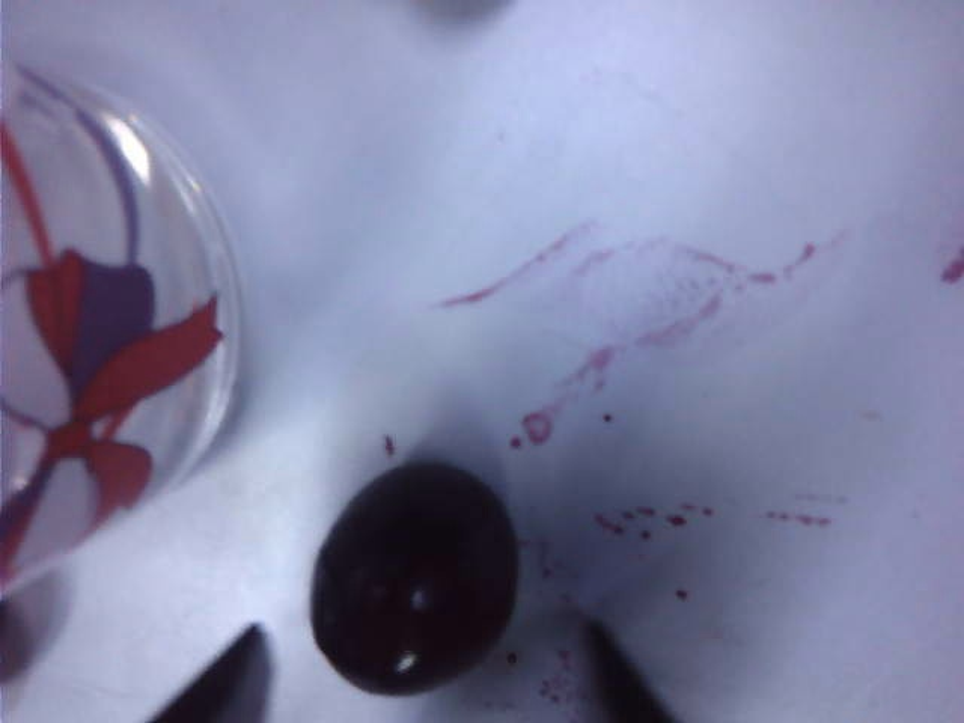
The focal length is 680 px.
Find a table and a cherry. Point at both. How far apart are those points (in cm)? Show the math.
Table: pixel (633, 302), depth ≈ 9.6 cm
Cherry: pixel (417, 576), depth ≈ 8.5 cm
Gap across the image ≈ 4.5 cm
Depth gap = 9.6 - 8.5 = 1.1 cm
Distance = √(gap across the image² + depth gap²) = √(4.5² + 1.1²) = 4.6 cm
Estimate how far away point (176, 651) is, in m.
0.12
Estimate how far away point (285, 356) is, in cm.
10.6
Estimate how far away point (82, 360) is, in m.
0.07
